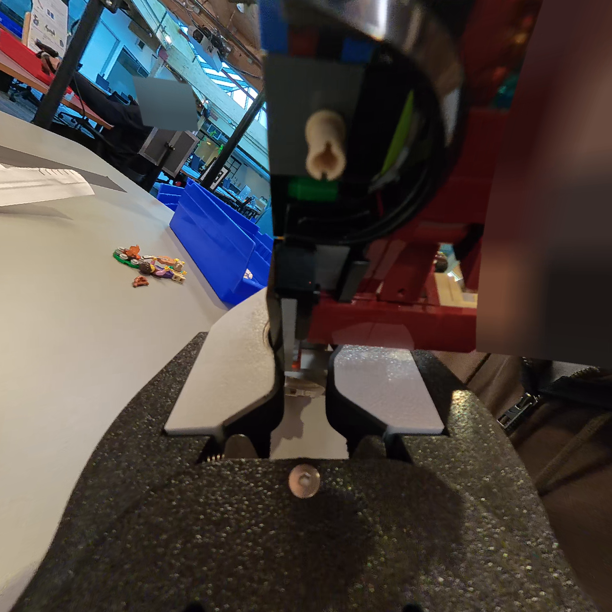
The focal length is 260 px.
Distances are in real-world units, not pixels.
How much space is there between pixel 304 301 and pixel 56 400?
0.16 m

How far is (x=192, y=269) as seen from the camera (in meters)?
0.42

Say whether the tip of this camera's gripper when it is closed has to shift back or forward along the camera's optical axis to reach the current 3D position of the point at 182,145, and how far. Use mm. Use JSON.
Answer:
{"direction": "forward", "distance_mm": 1530}

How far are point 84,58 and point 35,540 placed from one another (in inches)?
272.37

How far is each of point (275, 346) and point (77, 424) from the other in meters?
0.13

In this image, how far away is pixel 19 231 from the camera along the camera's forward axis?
0.733ft

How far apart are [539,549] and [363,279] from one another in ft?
0.20

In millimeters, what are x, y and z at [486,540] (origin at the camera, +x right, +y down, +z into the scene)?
(30, 39, 42)

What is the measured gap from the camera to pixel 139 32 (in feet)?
15.42

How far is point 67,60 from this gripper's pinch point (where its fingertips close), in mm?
770

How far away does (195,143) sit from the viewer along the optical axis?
5.634ft

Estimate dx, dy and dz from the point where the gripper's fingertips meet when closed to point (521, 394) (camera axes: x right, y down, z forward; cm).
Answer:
(18.0, 8.3, 7.0)

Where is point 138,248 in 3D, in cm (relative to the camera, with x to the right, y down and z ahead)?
(-19.9, -6.8, 30.5)

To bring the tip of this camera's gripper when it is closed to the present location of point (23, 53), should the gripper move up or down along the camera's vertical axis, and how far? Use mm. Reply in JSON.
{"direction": "up", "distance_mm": 1564}

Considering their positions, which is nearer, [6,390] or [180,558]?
[180,558]

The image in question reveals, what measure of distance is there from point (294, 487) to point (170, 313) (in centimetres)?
26.5

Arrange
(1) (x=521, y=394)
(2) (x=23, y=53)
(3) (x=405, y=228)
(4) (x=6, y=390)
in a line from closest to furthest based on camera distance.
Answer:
(3) (x=405, y=228), (4) (x=6, y=390), (1) (x=521, y=394), (2) (x=23, y=53)

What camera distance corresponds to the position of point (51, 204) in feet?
0.96

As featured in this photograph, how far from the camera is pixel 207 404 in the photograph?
0.224ft

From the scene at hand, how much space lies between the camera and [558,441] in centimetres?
17.7

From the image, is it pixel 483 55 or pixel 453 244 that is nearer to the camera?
pixel 483 55

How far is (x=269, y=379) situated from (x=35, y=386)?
0.477 ft

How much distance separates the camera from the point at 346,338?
78 mm

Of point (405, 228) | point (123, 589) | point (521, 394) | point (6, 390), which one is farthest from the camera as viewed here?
point (521, 394)

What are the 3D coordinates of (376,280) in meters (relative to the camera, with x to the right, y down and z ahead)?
(0.019, -0.007, 0.069)

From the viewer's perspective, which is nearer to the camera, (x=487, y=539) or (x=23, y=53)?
(x=487, y=539)

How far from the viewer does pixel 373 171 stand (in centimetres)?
5.2
